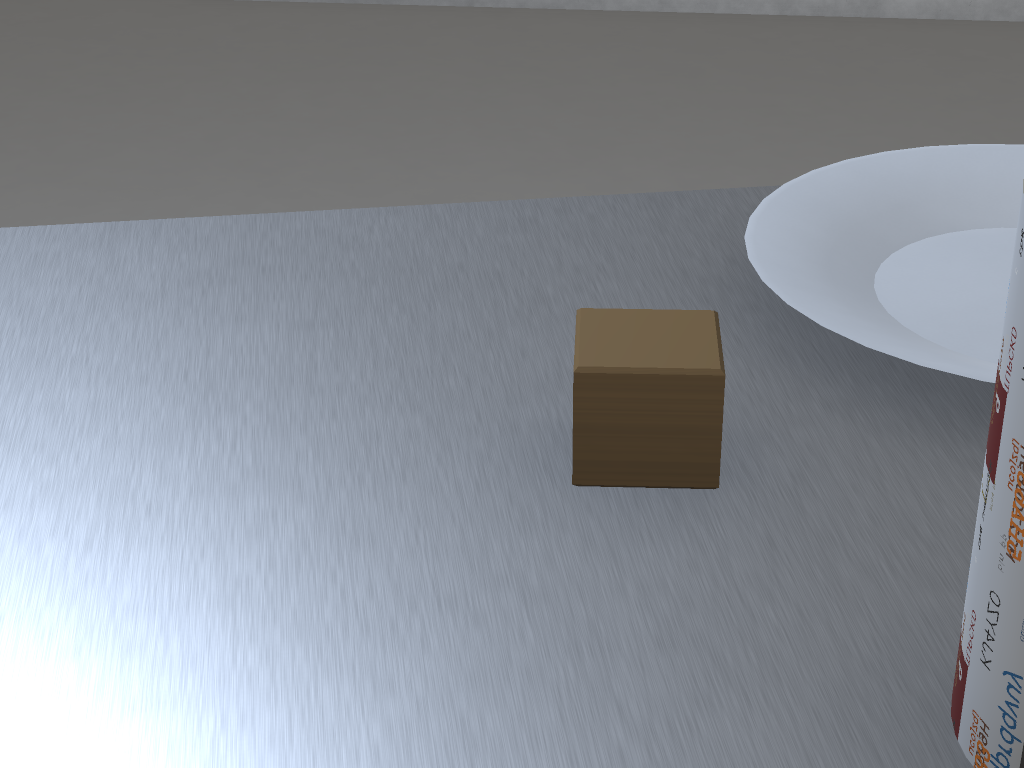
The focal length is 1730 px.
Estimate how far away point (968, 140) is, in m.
3.126
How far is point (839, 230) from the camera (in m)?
0.584
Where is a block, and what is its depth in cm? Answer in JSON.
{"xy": [647, 398], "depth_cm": 44.5}
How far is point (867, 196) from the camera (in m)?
0.605
